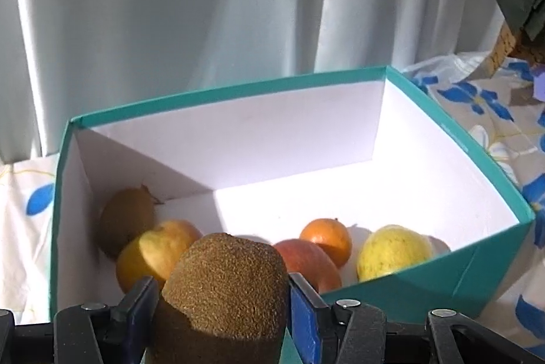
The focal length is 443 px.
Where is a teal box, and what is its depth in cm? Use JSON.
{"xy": [475, 278], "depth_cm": 23.8}
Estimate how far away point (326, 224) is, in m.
0.324
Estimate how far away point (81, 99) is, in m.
0.461
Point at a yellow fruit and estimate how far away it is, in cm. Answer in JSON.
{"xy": [393, 251], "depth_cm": 27.4}
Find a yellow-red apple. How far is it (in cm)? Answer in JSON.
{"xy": [157, 258], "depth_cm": 28.1}
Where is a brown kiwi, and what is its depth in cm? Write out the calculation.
Position in the image: (219, 314)
Endpoints: (155, 310), (283, 336)
Size in pixels = sqrt((283 - 155)^2 + (336 - 310)^2) = 131 px
Real size ≈ 3.7 cm
Distance = focal length * real size / size in pixels = 443 * 3.7 / 131 = 12.5 cm
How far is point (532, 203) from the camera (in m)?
0.357
